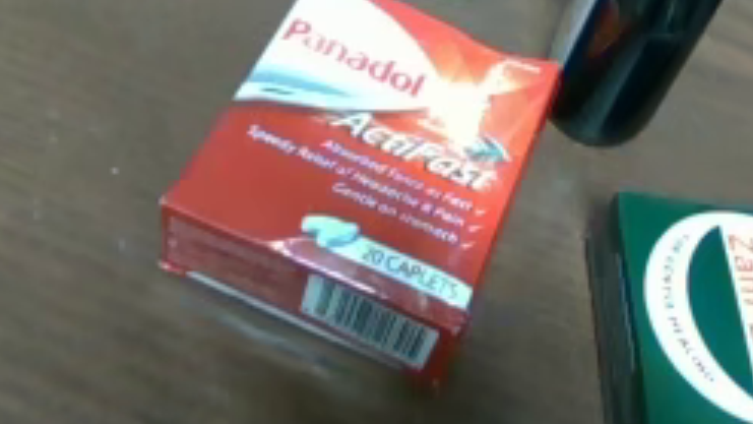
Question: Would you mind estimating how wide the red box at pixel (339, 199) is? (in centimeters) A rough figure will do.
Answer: 7

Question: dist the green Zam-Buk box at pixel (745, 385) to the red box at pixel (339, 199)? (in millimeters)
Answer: 100

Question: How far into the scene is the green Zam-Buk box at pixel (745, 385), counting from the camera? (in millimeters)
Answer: 220

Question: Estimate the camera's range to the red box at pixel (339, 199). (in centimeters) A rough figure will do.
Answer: 22

